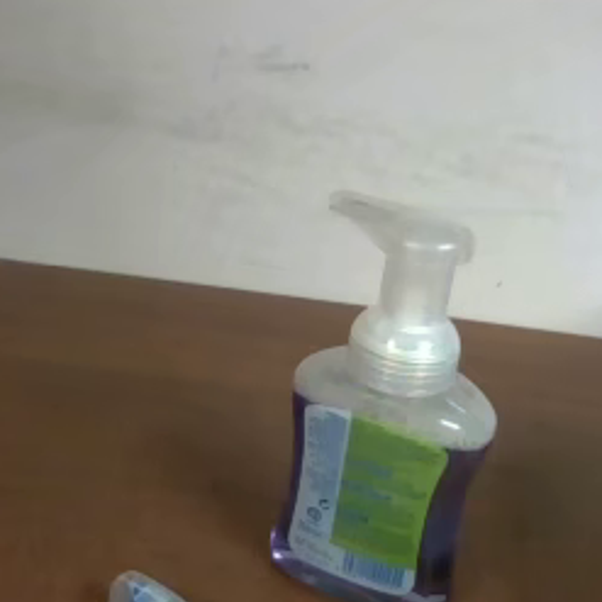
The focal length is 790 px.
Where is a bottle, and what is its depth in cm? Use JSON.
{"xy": [396, 420], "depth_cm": 29.1}
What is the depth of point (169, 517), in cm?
37.9
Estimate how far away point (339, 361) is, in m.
0.308
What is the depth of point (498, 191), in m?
0.586
